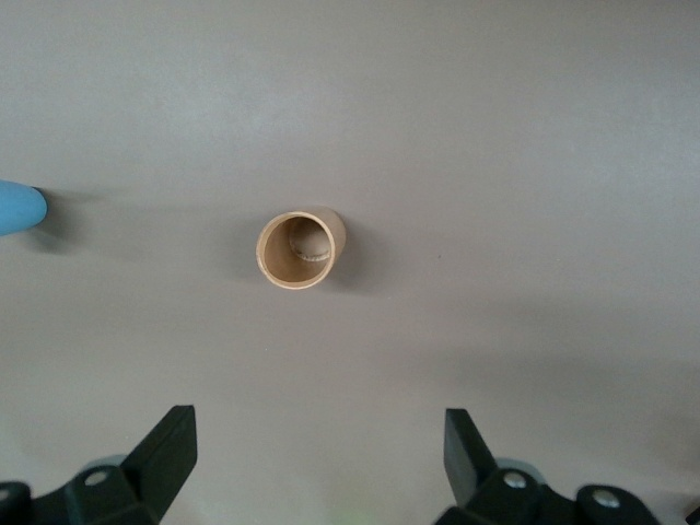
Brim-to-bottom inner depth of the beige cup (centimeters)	11.5
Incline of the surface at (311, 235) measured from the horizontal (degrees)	3
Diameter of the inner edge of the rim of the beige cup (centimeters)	7.4
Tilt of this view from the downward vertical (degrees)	12
